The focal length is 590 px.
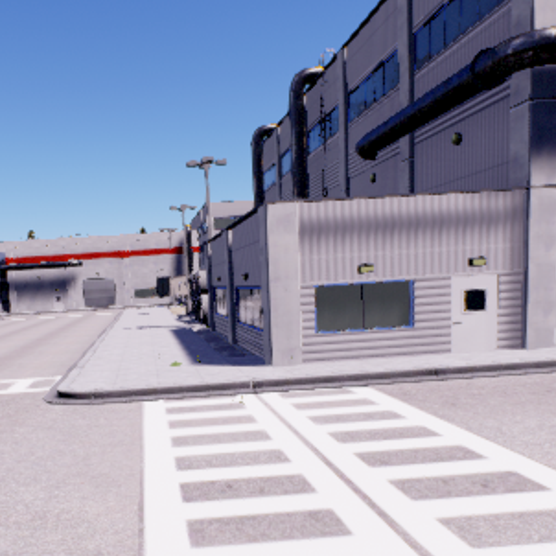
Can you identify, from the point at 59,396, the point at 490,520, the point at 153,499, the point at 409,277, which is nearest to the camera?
the point at 490,520

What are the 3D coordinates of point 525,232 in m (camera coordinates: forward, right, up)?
(20.13, 7.29, 1.15)

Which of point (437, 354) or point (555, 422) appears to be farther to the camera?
point (437, 354)

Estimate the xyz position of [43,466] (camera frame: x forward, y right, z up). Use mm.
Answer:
(9175, -3993, -3209)

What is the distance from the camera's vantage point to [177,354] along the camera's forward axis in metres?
22.4

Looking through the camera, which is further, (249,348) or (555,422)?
(249,348)

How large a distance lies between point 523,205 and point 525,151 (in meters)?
1.56

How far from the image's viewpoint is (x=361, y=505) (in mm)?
7537

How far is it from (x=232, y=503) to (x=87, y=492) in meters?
2.21

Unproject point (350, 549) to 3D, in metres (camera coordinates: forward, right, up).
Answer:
(6.25, 0.77, -2.95)

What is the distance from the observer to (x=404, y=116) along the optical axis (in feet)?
85.1

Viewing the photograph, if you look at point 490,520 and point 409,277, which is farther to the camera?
point 409,277

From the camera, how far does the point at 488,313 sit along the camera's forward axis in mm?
20045

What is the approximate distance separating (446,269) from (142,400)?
34.2 ft

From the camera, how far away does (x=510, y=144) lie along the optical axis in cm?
2092

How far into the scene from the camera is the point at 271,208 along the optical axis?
1824cm

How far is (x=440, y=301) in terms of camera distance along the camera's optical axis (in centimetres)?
1964

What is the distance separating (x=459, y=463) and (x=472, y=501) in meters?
1.63

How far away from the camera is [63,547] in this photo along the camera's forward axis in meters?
6.12

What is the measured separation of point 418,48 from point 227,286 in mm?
12504

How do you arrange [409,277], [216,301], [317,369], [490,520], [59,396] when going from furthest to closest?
[216,301], [409,277], [317,369], [59,396], [490,520]

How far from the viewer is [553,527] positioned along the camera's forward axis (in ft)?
22.7

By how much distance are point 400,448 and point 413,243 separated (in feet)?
33.6
